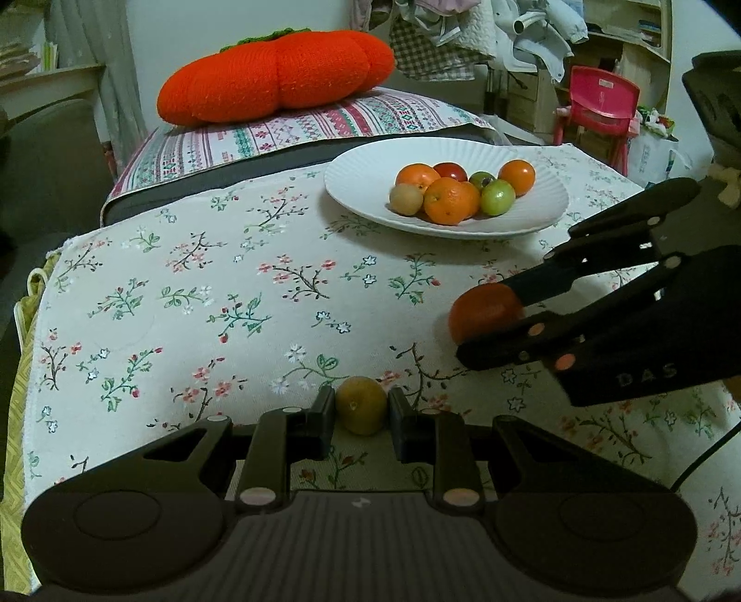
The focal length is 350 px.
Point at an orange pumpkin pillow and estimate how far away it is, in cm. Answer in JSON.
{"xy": [277, 74], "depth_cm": 32.9}
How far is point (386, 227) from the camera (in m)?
0.268
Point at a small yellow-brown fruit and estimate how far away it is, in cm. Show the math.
Location: (361, 411)
Endpoints: (361, 376), (361, 436)
Size in pixels = 436 − 376 = 60 px
Physical size ≈ 2.7 cm
Distance = focal length × physical size ÷ size in pixels = 350 × 2.7 ÷ 60 = 15.8 cm
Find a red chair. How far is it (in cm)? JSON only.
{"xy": [597, 107], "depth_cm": 88.5}
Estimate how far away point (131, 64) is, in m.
1.067
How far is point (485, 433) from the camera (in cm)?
9.5
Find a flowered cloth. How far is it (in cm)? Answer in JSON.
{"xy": [208, 287], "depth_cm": 23.3}
